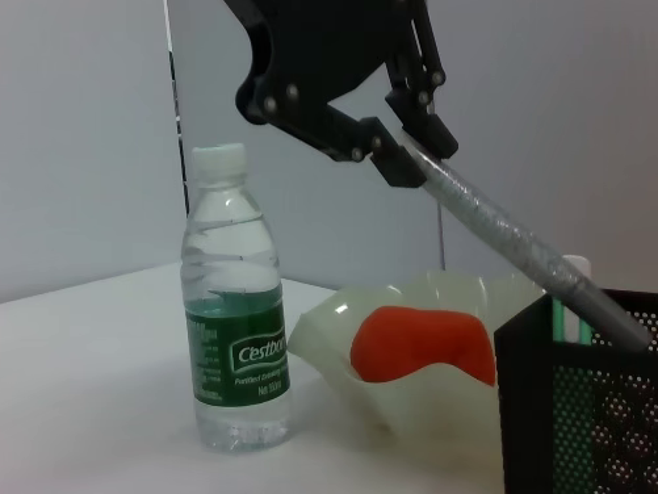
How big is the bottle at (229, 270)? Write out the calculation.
Actual size ≈ 17.6 cm
Opposite edges: (216, 147), (249, 450)
Apparent size = √((249 − 216)² + (450 − 147)²) = 305 px
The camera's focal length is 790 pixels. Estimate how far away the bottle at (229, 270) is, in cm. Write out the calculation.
Depth = focal length × actual size ÷ apparent size = 790 × 17.6 ÷ 305 = 45.6 cm
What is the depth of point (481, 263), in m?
0.65
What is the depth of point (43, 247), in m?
0.92
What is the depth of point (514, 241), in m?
0.31
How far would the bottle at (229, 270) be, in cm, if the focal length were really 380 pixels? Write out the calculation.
Depth = focal length × actual size ÷ apparent size = 380 × 17.6 ÷ 305 = 21.9 cm
